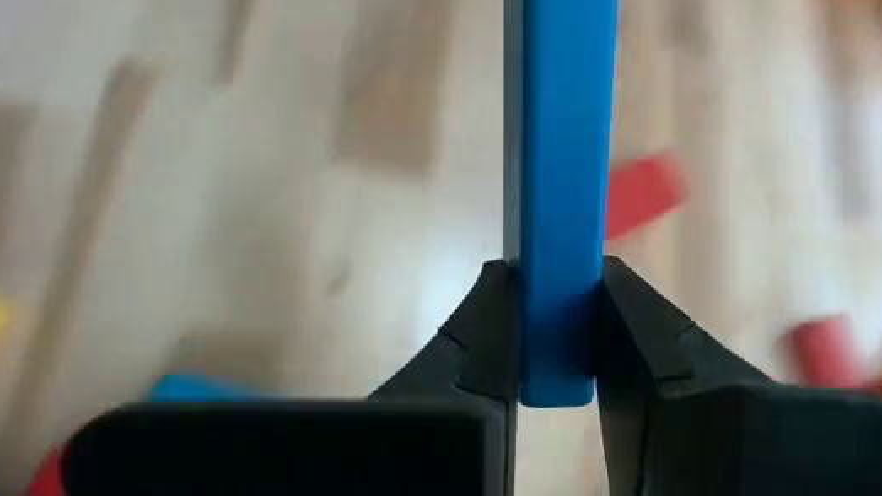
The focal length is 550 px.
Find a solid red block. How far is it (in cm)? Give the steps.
Location: (646, 186)
Endpoints: (630, 164), (649, 222)
Apparent size = sqrt((649 - 630)**2 + (222 - 164)**2) = 61 px
Real size ~ 3.0 cm
Depth = focal length * real size / apparent size = 550 * 3.0 / 61 = 27.0 cm
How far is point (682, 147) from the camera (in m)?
0.310
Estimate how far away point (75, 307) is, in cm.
19.1
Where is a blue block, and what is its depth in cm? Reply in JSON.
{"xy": [560, 7], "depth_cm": 8.2}
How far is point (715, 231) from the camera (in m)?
0.305
